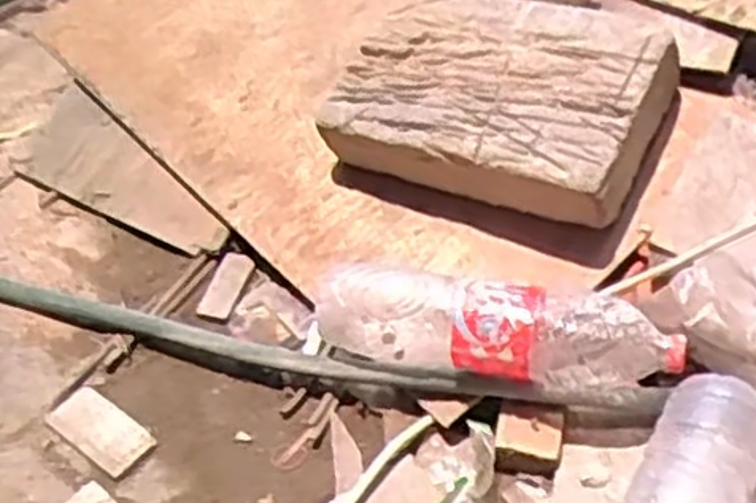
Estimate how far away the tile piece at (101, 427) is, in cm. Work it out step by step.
Opposite edges: (64, 401), (139, 461)
True span ≈ 9.3 cm
Span in pixels = sqrt((139 - 64)^2 + (461 - 401)^2) = 96 px
Focal length ≈ 1040 px
Distance from the camera = focal length * true span / span in pixels = 1040 * 9.3 / 96 = 100.8 cm
